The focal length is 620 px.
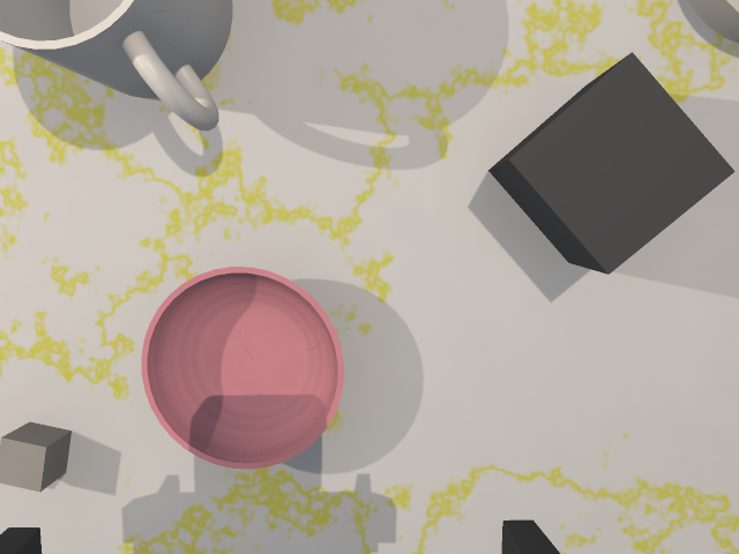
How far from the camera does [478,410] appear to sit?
0.322 meters

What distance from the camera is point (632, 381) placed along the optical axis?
316mm

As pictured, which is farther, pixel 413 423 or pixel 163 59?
pixel 413 423

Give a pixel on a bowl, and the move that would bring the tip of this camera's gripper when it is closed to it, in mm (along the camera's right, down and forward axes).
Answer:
[243,367], offset (-50, -1, 214)

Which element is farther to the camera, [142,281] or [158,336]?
[142,281]

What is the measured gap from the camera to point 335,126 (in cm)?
31.2

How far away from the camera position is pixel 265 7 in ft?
1.009

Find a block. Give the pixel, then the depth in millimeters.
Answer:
(611, 167), 247 millimeters

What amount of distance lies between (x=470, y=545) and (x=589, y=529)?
62mm

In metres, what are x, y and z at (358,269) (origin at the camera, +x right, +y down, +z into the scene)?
(-0.006, -0.004, 0.318)

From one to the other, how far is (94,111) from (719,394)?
350 mm

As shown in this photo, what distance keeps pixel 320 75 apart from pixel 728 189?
0.678ft

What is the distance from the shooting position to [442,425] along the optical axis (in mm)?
324

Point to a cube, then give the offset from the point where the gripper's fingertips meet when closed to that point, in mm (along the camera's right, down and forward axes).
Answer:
(34, 456), offset (-156, 43, 203)

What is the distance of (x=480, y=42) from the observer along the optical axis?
0.304 meters

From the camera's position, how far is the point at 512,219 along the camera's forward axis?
31.1 cm

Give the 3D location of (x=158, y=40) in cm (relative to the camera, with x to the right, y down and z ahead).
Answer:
(-8.7, -9.7, 25.1)

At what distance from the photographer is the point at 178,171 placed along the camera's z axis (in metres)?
0.318

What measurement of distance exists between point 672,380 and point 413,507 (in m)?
0.147

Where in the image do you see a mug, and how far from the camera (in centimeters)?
[128,31], 23.0 centimeters

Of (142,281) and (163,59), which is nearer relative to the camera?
(163,59)
